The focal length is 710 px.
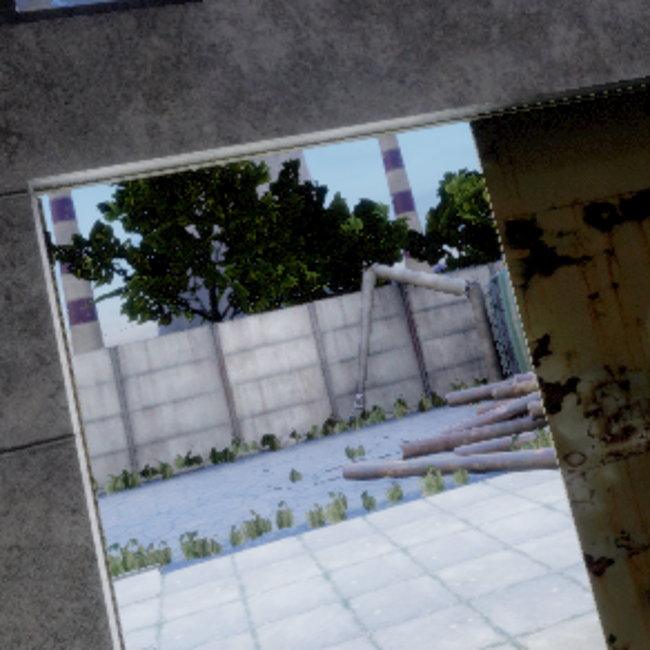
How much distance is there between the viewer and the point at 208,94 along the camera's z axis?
4.01 m

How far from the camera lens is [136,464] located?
65.6 feet

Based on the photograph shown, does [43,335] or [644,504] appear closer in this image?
[43,335]

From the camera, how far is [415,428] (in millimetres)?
18092

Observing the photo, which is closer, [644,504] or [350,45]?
[350,45]

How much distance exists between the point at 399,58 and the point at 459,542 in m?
6.47

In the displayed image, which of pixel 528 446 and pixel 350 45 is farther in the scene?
pixel 528 446

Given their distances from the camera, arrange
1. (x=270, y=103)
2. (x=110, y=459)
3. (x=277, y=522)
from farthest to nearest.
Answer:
(x=110, y=459) > (x=277, y=522) > (x=270, y=103)

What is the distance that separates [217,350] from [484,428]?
915 centimetres

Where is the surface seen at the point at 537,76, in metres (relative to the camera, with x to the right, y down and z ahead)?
(1.36, -1.60, 4.44)

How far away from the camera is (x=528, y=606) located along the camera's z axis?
22.5ft

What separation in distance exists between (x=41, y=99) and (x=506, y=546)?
7.01m

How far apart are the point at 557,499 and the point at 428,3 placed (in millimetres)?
7357

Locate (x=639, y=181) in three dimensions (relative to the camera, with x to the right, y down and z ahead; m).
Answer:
(2.14, -0.99, 4.79)

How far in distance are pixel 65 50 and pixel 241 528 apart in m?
8.85

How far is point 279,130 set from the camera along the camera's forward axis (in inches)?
161

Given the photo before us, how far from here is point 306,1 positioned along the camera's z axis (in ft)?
13.6

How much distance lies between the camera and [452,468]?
12.2m

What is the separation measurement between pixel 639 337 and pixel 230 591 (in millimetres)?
6353

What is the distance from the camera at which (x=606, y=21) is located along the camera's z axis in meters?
4.56

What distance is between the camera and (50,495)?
3.75 metres

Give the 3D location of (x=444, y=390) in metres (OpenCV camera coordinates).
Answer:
(3.59, 1.86, 21.91)

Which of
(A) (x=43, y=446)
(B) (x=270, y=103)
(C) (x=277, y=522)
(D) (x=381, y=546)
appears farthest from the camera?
(C) (x=277, y=522)
